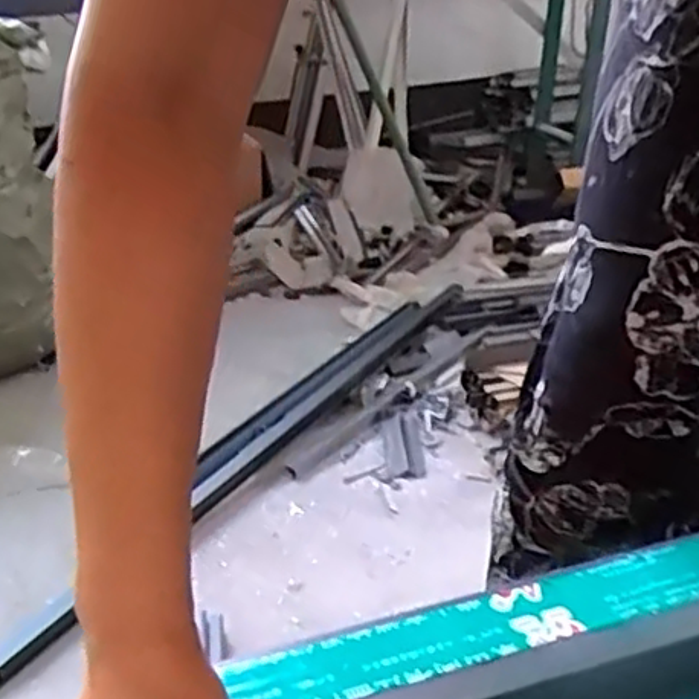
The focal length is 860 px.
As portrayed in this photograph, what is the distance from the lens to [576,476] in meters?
0.569

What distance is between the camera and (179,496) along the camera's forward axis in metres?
0.359

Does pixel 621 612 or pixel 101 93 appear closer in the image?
pixel 101 93

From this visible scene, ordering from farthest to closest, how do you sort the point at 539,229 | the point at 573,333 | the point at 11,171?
the point at 539,229 → the point at 11,171 → the point at 573,333

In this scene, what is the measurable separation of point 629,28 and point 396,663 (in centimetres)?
35.5

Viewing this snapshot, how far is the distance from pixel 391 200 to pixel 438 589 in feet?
4.435

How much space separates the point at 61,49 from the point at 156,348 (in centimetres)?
175.5

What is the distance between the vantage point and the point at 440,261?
2.087 m

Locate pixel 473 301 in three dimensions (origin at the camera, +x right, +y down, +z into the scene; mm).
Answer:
(250, -94, 1817)

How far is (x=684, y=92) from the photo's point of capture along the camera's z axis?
1.535 feet

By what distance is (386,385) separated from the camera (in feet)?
5.035

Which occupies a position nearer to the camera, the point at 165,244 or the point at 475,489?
the point at 165,244

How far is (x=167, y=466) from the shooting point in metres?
0.355

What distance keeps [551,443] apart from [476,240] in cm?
157.7

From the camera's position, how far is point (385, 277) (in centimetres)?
197.7

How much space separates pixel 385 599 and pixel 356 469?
0.284m

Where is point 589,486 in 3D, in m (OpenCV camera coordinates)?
(0.153, 0.089, 0.568)

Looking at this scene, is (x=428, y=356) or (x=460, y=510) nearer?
(x=460, y=510)

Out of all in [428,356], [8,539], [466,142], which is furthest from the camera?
[466,142]

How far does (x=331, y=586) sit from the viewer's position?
107.6cm

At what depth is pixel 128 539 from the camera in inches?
13.56

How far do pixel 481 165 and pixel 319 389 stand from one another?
1.441m

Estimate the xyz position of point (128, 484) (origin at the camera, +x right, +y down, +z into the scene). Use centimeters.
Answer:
(-9.2, 5.6, 34.6)
